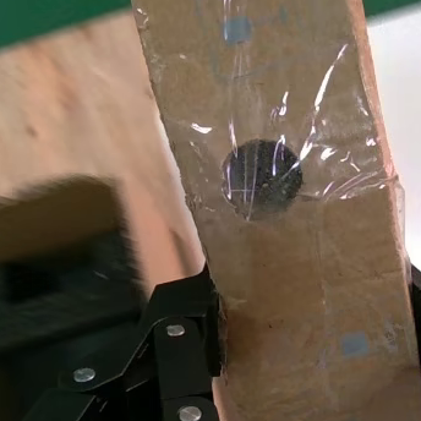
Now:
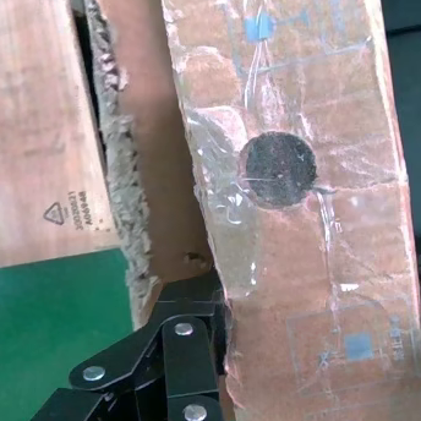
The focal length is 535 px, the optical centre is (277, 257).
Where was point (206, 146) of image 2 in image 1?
moved
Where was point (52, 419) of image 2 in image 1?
on the gripper
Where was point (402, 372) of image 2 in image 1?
moved
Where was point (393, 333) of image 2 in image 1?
moved
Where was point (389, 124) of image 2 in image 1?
moved
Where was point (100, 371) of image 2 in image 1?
on the gripper
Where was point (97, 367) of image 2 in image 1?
on the gripper
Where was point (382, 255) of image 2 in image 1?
moved
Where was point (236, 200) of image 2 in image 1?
moved
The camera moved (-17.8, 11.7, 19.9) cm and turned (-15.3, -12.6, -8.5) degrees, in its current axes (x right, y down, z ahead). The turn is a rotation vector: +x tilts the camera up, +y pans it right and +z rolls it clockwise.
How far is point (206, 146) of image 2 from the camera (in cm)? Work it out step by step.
Same point in image 1: it moved, so can't triangulate
Estimated depth ≈ 13.5 cm
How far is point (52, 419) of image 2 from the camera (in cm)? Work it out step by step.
Same point in image 1: it moves with the camera, so can't triangulate
Estimated depth ≈ 9.7 cm
